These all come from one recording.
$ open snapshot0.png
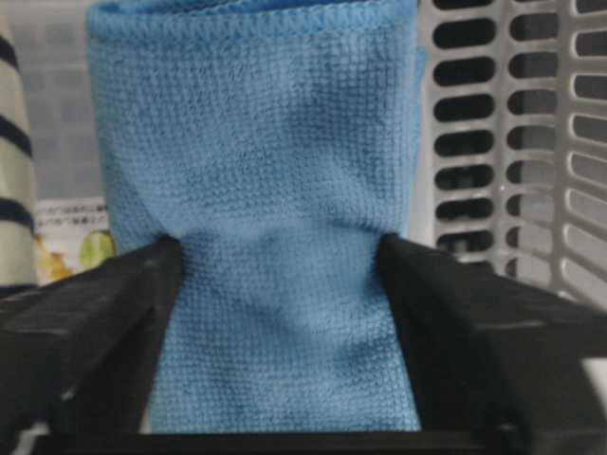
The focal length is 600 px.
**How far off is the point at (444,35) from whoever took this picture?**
Estimated at 9.3in.

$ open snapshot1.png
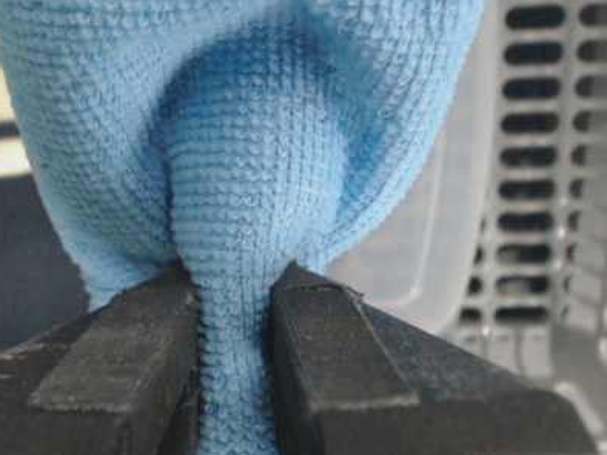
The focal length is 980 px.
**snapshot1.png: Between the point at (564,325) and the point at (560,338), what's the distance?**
roughly 0.3in

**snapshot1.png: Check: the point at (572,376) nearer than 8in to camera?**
No.

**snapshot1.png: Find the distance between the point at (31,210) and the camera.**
Approximately 12.8in.

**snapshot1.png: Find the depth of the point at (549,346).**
I'd say 17.9in.

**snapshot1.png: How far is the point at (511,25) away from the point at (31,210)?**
Somewhere around 8.2in.

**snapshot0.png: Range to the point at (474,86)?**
Around 9.5in.

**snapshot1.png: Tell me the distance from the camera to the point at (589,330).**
Close to 17.5in.

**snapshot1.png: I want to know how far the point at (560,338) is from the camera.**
I'd say 17.8in.

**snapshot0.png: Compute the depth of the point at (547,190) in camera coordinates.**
It's 10.0in away.

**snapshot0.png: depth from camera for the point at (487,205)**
About 10.3in from the camera.

